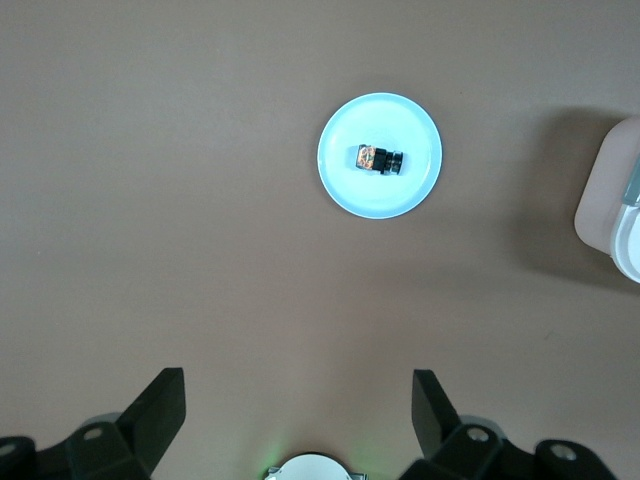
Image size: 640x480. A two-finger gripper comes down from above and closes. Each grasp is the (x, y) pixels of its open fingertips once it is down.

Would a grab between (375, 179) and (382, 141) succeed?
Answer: Yes

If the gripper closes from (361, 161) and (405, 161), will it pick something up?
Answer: No

